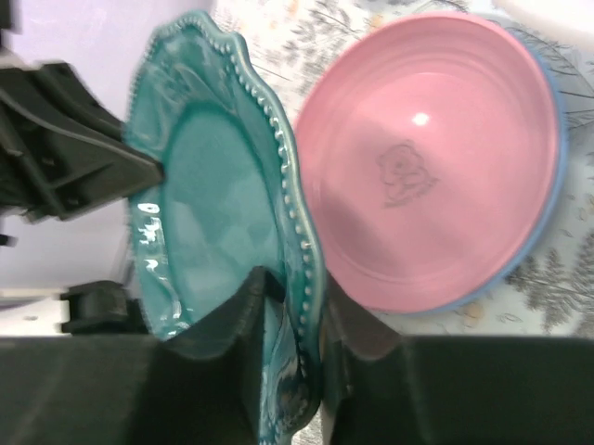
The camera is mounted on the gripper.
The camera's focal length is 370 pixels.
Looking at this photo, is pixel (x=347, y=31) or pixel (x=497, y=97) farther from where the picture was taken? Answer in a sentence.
From the camera's viewpoint, the farther of pixel (x=347, y=31) and pixel (x=497, y=97) is pixel (x=347, y=31).
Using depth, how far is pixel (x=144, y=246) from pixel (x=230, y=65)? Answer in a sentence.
In the real scene, pixel (x=144, y=246) and pixel (x=230, y=65) are separated by 16.1 cm, point to point.
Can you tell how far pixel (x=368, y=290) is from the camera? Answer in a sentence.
The depth of pixel (x=368, y=290) is 26.2 cm.
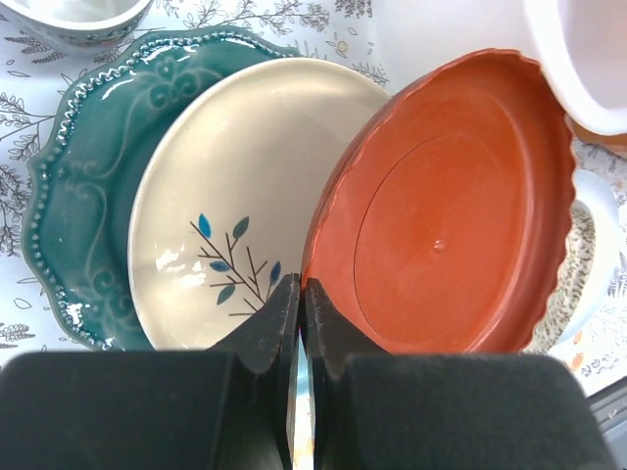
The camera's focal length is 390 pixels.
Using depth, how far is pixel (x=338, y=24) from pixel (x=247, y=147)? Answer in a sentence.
In the real scene, pixel (x=338, y=24) and pixel (x=247, y=147) are separated by 13.9 cm, point to point.
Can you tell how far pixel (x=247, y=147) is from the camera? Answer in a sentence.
The depth of pixel (x=247, y=147) is 19.9 cm.
